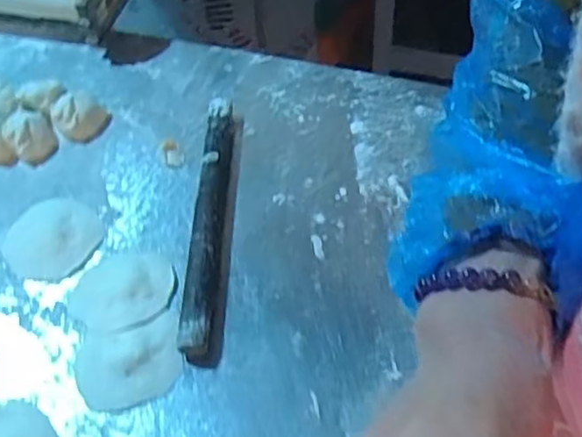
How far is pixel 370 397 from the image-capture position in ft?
1.775

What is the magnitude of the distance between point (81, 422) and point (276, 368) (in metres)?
0.168

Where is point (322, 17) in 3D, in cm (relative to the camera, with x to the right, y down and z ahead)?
(6.9, -45.0, 146.9)

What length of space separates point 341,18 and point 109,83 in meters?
0.860

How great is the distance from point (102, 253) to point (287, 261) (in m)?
0.182

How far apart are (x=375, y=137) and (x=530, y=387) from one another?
0.464 m

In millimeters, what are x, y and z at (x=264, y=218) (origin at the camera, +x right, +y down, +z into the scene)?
(-27, 0, 653)

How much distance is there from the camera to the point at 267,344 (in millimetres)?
572

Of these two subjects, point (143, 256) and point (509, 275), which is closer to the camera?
point (509, 275)

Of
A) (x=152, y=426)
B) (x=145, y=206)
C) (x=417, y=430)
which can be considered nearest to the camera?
(x=417, y=430)

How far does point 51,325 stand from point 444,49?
1.051m

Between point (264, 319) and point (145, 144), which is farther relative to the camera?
point (145, 144)

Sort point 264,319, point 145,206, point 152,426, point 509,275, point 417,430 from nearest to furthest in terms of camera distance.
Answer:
point 417,430
point 509,275
point 152,426
point 264,319
point 145,206

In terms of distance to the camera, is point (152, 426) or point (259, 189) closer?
point (152, 426)

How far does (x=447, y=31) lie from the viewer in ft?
4.439

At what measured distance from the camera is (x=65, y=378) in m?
0.558

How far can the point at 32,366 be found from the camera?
566mm

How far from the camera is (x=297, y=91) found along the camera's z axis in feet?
2.480

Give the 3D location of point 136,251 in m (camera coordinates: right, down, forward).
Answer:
(-0.152, 0.032, 0.637)

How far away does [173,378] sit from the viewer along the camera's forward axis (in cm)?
55.2

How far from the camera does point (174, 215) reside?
0.663 metres

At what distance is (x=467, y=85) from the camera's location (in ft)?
1.197

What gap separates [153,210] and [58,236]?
9.7 cm
